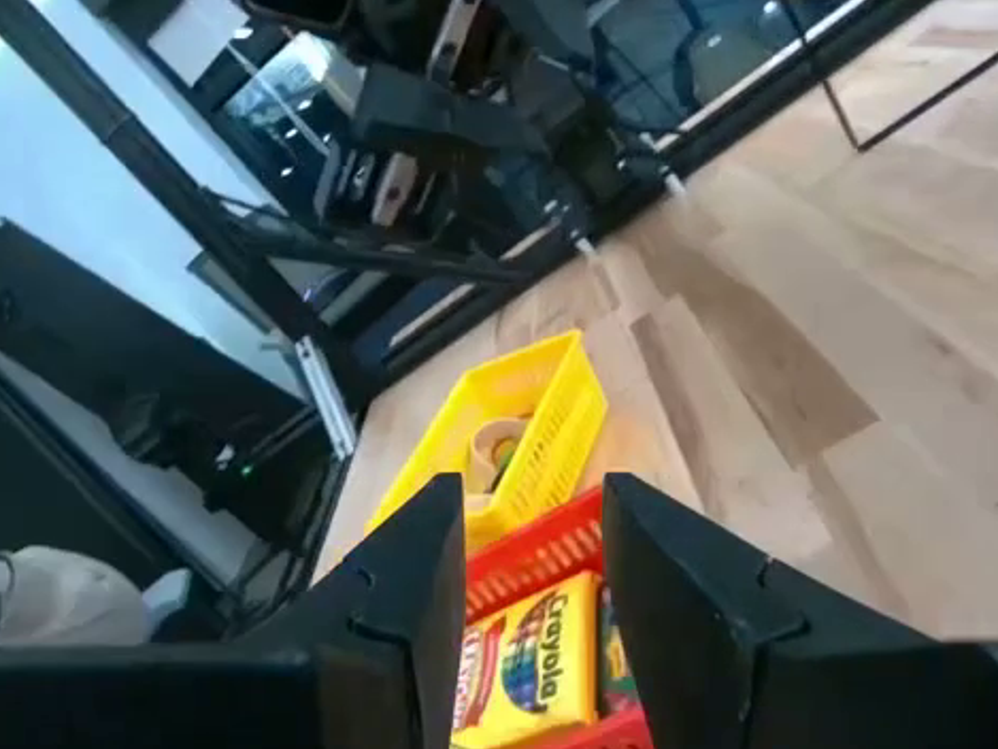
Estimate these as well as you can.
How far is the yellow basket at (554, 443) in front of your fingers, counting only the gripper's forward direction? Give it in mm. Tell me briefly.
Approximately 265 mm.

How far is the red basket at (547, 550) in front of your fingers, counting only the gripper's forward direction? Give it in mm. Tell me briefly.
Approximately 168 mm.

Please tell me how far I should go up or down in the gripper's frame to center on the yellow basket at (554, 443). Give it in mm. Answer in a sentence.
It's 116 mm down.

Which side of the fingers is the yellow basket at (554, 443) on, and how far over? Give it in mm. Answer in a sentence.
That's 30 mm to the right.

